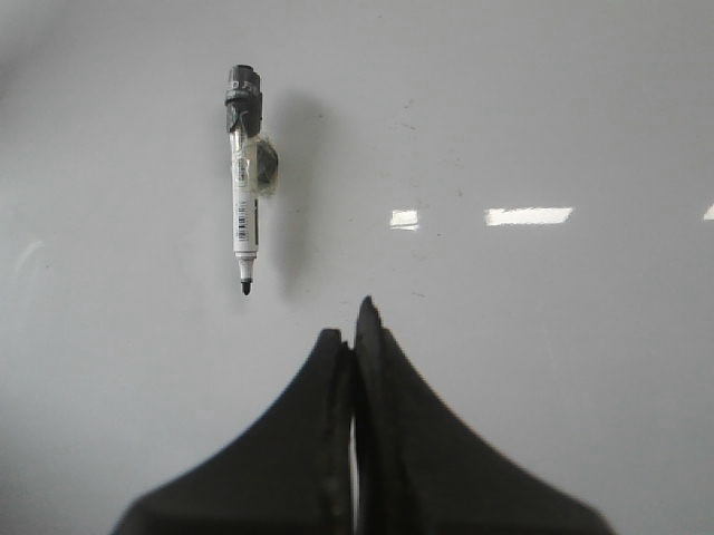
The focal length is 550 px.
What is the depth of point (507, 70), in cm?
35.7
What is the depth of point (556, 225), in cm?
35.3
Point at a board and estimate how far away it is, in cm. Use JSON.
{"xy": [536, 100], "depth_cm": 35.6}
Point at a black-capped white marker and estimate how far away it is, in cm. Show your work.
Pixel: (243, 178)
Opposite edges: (243, 65), (243, 292)
Span in pixels = 292 - 65 = 227 px
Physical span: about 13.6 cm
Distance = focal length * physical span / span in pixels = 550 * 13.6 / 227 = 33.0 cm
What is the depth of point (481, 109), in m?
0.36
